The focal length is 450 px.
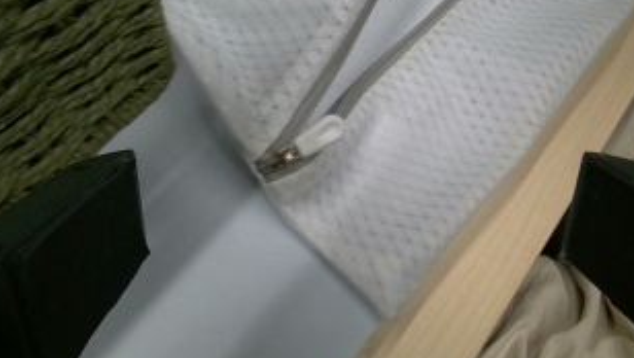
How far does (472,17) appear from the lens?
0.708ft

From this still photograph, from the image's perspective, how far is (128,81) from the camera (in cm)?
16.6

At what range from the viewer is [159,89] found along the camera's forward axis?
182 millimetres

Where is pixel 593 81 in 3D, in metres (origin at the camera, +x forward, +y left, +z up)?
(0.243, -0.154, 0.054)

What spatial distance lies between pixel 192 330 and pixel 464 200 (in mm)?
116

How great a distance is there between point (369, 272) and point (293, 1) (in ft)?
0.395

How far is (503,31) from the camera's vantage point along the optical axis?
216 millimetres

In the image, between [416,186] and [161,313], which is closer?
[161,313]

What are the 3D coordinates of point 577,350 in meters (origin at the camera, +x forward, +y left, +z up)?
(0.228, -0.133, -0.088)

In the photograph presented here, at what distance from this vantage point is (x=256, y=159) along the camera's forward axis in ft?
0.551

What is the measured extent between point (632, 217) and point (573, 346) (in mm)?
187

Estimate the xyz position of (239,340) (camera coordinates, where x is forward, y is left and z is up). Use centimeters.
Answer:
(16.1, 2.8, -5.8)

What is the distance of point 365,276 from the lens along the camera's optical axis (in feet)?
0.568

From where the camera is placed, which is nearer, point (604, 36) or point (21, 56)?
point (21, 56)

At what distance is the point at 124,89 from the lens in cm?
16.6

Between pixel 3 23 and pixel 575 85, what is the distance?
23.2cm

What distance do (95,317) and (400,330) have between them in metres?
0.137

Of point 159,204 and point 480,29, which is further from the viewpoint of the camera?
point 480,29

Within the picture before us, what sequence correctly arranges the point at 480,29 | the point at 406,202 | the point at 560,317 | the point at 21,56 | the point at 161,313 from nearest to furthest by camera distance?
the point at 21,56
the point at 161,313
the point at 406,202
the point at 480,29
the point at 560,317

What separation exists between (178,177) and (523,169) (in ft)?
0.535

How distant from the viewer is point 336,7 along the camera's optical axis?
188 mm

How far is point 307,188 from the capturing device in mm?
182

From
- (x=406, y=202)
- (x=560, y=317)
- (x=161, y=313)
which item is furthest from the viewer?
(x=560, y=317)
